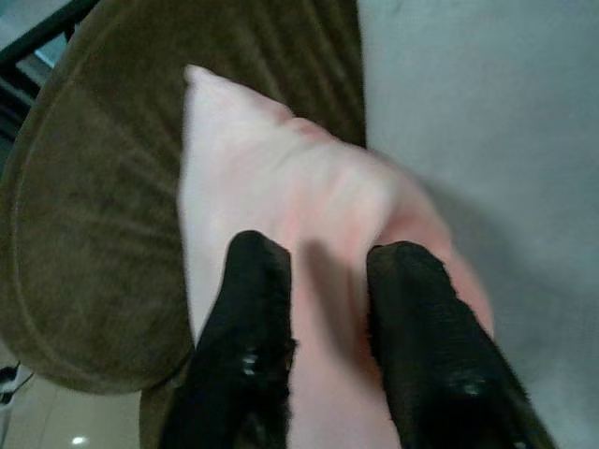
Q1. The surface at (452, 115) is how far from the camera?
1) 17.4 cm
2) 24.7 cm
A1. 2)

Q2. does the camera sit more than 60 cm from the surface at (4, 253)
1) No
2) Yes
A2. 1)

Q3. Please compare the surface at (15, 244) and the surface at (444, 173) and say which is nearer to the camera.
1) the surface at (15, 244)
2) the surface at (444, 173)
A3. 2)

